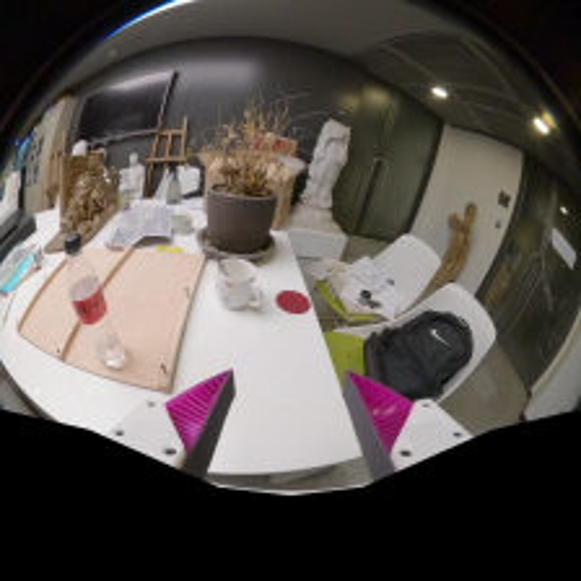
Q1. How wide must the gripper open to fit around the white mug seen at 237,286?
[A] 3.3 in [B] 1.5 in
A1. [A]

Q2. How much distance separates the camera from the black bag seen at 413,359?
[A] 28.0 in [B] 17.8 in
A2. [A]

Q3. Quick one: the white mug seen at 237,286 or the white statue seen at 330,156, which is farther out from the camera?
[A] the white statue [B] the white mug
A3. [A]

